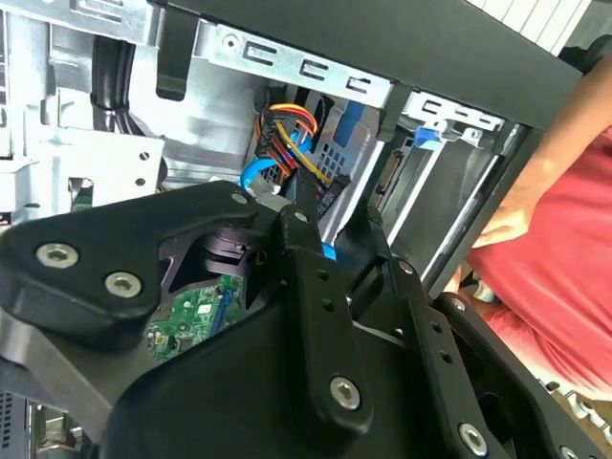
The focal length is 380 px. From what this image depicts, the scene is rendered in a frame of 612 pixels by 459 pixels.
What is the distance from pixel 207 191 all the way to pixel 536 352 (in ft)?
2.630

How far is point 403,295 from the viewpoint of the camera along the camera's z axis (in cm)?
10.7

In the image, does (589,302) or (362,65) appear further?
(589,302)

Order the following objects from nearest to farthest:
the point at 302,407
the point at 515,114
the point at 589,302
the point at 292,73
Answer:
the point at 302,407 < the point at 292,73 < the point at 515,114 < the point at 589,302

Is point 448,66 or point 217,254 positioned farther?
point 448,66

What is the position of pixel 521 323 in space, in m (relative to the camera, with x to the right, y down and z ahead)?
(0.423, 0.187, 0.732)

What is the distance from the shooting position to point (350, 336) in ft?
0.250

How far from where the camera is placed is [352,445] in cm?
6.1

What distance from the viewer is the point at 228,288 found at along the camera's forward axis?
0.393 meters

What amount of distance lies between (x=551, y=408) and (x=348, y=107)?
0.609 ft

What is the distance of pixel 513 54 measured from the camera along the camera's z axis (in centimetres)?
17.8

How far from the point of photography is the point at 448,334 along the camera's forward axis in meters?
0.093

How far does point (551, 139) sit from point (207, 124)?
495 mm

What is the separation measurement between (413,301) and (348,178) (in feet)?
0.430

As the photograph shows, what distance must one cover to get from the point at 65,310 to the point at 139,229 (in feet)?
0.080

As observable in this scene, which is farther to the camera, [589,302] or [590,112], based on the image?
[589,302]

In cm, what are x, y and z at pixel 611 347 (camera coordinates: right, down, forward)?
(50.8, 19.8, 61.9)

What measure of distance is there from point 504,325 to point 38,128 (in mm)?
826

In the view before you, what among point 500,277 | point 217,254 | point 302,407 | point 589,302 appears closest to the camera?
point 302,407

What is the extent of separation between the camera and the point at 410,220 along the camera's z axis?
0.301 m

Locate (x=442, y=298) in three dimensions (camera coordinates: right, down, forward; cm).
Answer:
(4.3, 2.2, 11.8)

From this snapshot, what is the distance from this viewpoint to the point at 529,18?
1.379 feet

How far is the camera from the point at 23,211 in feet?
0.405
